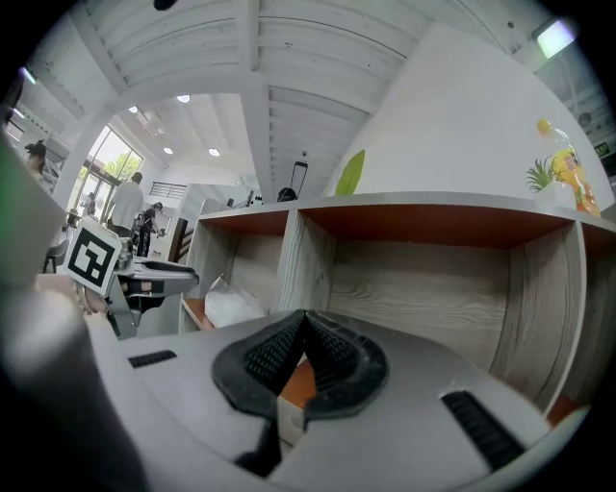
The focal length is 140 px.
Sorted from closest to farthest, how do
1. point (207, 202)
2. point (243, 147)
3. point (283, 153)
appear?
point (207, 202) < point (283, 153) < point (243, 147)

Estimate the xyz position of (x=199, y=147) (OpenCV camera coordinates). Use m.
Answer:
(-3.658, -3.178, 3.690)

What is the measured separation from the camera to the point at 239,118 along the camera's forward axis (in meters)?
2.71

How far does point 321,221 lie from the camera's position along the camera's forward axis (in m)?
0.18

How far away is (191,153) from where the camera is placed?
3854 millimetres

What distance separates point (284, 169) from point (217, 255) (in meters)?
2.54

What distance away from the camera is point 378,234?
0.654 feet

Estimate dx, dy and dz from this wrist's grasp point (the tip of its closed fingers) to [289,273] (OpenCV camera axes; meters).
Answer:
(-0.013, -0.020, 0.042)

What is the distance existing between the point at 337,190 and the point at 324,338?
18.1cm

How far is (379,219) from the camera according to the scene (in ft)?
0.47

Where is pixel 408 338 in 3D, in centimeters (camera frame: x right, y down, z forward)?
(5.5, 5.3, 6.2)

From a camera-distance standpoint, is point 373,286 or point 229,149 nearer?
point 373,286

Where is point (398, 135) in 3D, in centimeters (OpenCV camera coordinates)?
(59.2, -69.6, 73.6)

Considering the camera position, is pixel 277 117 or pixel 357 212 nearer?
pixel 357 212

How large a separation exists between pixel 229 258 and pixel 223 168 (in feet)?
19.35

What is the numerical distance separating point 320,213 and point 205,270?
353 mm

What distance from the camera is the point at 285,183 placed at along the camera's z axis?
2.96m

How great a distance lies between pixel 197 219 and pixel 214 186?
3.86 meters

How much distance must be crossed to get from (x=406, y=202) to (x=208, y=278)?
0.44 meters

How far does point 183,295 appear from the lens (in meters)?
0.28

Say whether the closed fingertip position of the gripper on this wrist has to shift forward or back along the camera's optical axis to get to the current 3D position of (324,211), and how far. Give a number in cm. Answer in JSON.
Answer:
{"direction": "forward", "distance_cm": 4.3}

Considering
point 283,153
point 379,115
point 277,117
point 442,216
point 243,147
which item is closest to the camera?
point 442,216

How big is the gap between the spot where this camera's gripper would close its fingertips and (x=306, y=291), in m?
0.07

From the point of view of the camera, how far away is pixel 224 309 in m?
0.23

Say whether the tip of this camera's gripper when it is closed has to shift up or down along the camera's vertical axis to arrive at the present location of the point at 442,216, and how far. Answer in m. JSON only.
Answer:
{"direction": "up", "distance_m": 0.076}

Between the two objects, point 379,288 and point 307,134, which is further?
point 307,134

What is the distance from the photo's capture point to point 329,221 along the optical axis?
6.98 inches
